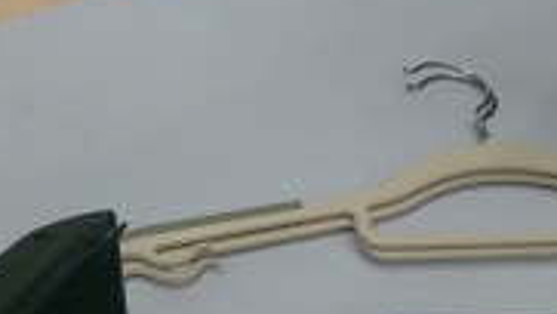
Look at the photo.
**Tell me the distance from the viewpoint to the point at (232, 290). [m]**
0.270

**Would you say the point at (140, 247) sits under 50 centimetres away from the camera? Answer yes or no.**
yes

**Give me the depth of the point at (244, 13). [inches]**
18.0

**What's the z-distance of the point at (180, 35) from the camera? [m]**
0.431

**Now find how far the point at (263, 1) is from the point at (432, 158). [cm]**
19.9

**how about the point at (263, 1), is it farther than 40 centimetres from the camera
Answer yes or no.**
yes

